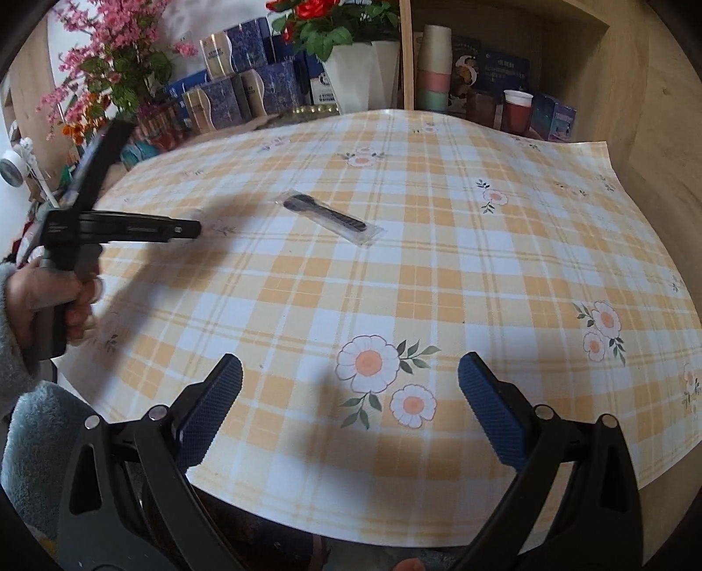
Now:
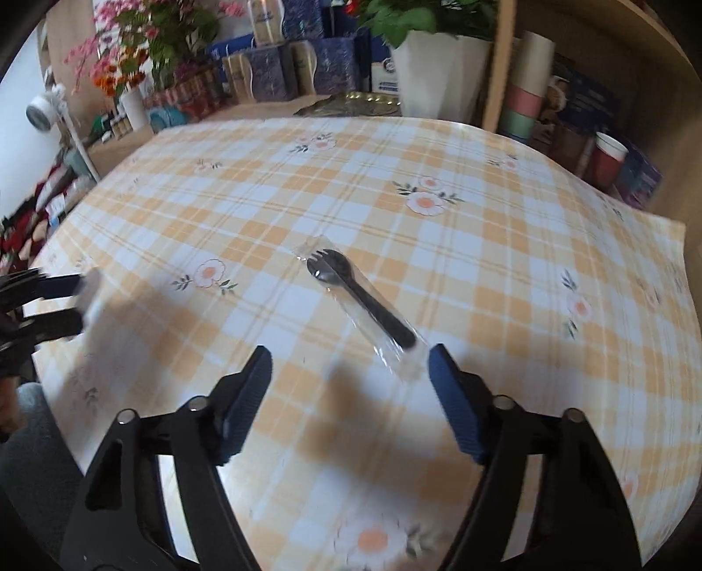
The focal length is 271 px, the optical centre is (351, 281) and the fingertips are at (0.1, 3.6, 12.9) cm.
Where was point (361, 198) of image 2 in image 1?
[315, 166]
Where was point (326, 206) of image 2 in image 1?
[290, 175]
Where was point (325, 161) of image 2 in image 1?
[285, 152]
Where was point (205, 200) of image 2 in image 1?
[196, 193]
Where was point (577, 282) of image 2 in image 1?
[490, 184]
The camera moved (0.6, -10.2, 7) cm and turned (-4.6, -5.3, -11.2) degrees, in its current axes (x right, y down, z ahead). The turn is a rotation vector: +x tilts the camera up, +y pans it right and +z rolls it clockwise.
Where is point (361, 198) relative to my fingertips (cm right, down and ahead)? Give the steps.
Same point in image 1: (315, 166)
Lens distortion: too large to triangulate
Estimated depth ≈ 25.5 cm
Right of the camera ≈ 1.0 cm
Down from the camera ≈ -8.1 cm
Offset = (right, down, depth) - fingertips = (1.0, -8.1, 25.5) - (0.1, 3.6, 12.9) = (0.9, -11.7, 12.6) cm
Between the fingers? no
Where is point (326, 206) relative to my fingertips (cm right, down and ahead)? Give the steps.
Same point in image 1: (290, 175)
Lens distortion: too large to triangulate
Estimated depth ≈ 24.9 cm
Right of the camera ≈ -2.4 cm
Down from the camera ≈ -7.1 cm
Offset = (right, down, depth) - fingertips = (-2.4, -7.1, 24.9) - (0.1, 3.6, 12.9) = (-2.5, -10.7, 12.0) cm
Between the fingers? no
